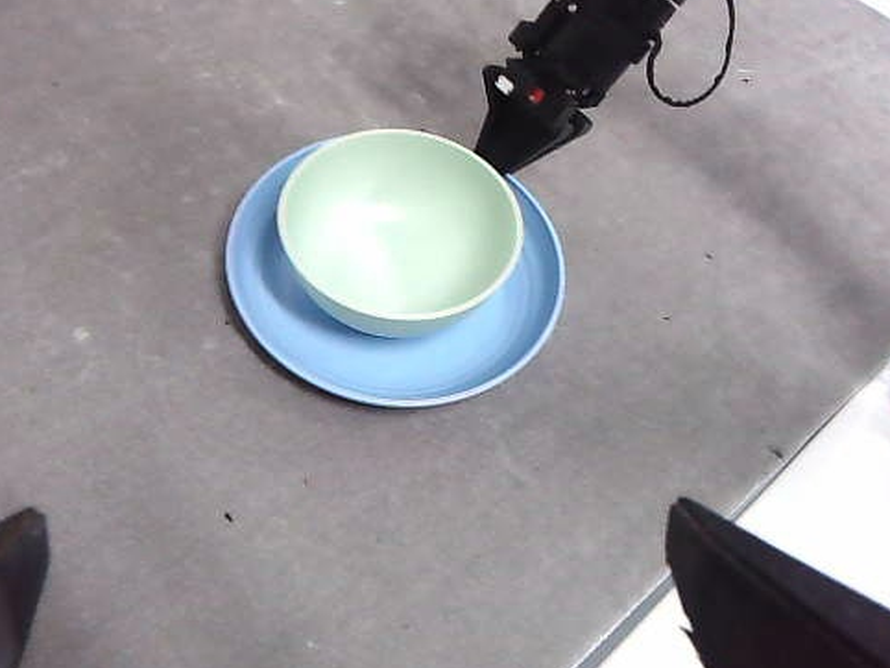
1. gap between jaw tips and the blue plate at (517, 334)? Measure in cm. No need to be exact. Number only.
39
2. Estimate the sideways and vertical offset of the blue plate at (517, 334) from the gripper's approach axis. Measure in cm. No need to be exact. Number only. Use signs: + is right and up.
9, -11
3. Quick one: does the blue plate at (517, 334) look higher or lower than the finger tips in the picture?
higher
